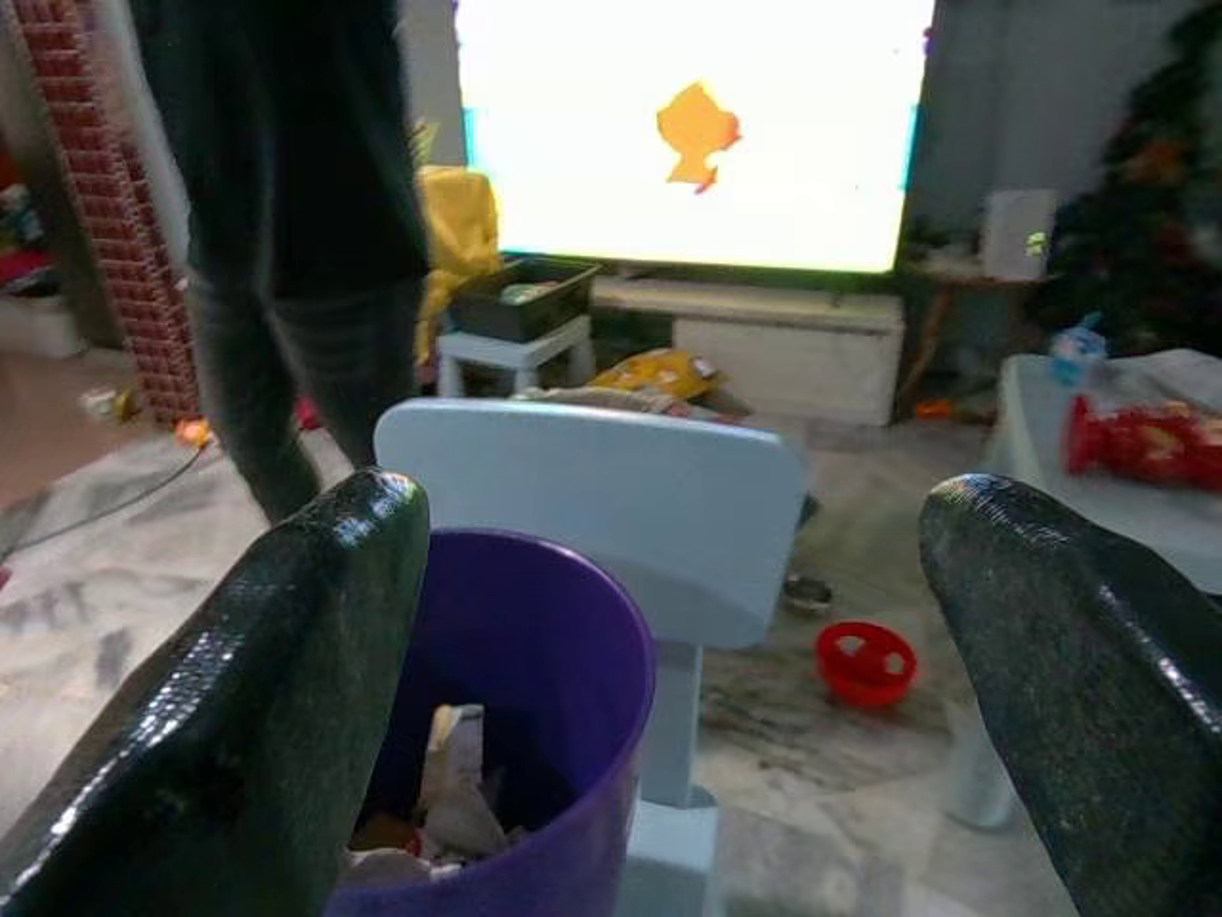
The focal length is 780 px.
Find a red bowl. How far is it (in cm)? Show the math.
Position in the image: (865, 660)
Opposite edges: (818, 666), (917, 666)
Size in pixels = 917 − 818 = 99 px
True size ≈ 14.3 cm
Distance from the camera = focal length × true size ÷ size in pixels = 780 × 14.3 ÷ 99 = 112.7 cm
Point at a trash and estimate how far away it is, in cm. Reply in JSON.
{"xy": [445, 795], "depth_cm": 56.5}
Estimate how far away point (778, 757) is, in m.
1.095
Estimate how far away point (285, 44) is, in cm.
82.4
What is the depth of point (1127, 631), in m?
0.064
